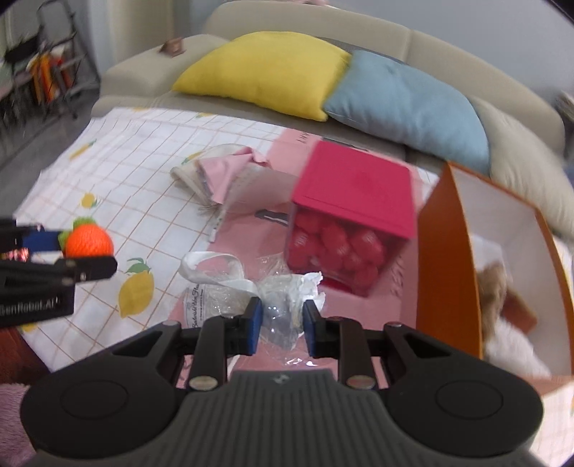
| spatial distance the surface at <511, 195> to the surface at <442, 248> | 7.7 in |
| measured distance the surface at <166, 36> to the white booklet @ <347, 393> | not in frame |
